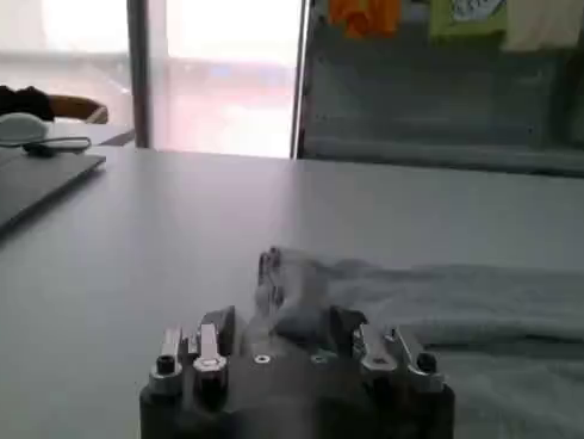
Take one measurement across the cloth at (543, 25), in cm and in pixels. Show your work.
Physical size ≈ 18.6 cm
Opposite edges: (507, 25), (581, 25)
Size in pixels = 581 - 507 = 74 px
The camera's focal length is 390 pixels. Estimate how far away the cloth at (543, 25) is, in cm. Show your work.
Distance from the camera = focal length * physical size / size in pixels = 390 * 18.6 / 74 = 98.0 cm
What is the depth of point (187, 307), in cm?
24.0
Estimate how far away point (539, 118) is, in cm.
142.9
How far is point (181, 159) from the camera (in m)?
0.59
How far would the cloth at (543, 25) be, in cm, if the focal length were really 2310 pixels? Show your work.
Distance from the camera = focal length * physical size / size in pixels = 2310 * 18.6 / 74 = 580.6 cm
